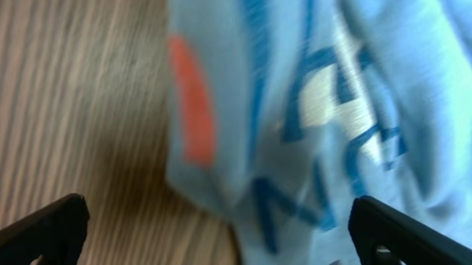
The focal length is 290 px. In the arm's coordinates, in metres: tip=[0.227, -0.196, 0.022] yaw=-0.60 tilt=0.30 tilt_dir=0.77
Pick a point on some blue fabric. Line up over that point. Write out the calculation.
Blue fabric: pixel (354, 94)
Going straight down, the gripper lands at: (213, 174)
Gap right in the image: about 0.052 m
Gap up in the image: about 0.038 m
Image right, in the arm's axes = (cos(yaw), sin(yaw)) = (cos(-0.60), sin(-0.60)) = (0.825, -0.565)
Image up, in the arm's axes = (-sin(yaw), cos(yaw)) = (0.565, 0.825)
Move = gap right * image right + gap up * image up = 0.052 * (0.825, -0.565) + 0.038 * (0.565, 0.825) = (0.064, 0.002) m
New position = tip + move = (0.227, -0.196) + (0.064, 0.002) = (0.291, -0.194) m
Length of the move = sqrt(0.064^2 + 0.002^2) = 0.064 m
Already lined up (within 0.02 m)? 0.064 >= 0.02, so no
